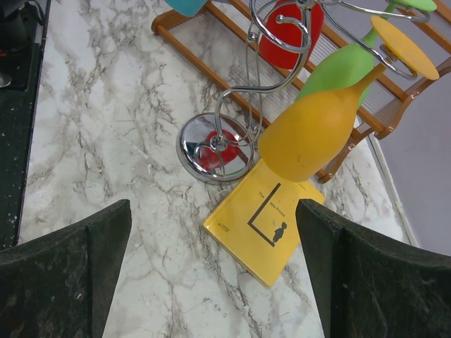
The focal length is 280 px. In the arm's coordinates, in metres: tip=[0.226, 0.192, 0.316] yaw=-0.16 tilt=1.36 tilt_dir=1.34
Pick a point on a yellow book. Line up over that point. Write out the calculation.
Yellow book: pixel (252, 223)
Going straight down, the gripper lands at: (151, 272)
Error right in the image ≈ 0.158 m
Error up in the image ≈ 0.082 m
Image right, in the arm's axes = (cos(yaw), sin(yaw)) = (cos(-0.16), sin(-0.16)) = (0.987, -0.159)
Image up, in the arm's axes = (-sin(yaw), cos(yaw)) = (0.159, 0.987)
Move = error right × image right + error up × image up = 0.158 × (0.987, -0.159) + 0.082 × (0.159, 0.987) = (0.169, 0.056) m
Goal = tip + move = (0.226, 0.192) + (0.169, 0.056) = (0.395, 0.248) m
Distance to move = √(0.169² + 0.056²) = 0.178 m
Already lined up (within 0.02 m)? 0.178 ≥ 0.02, so no
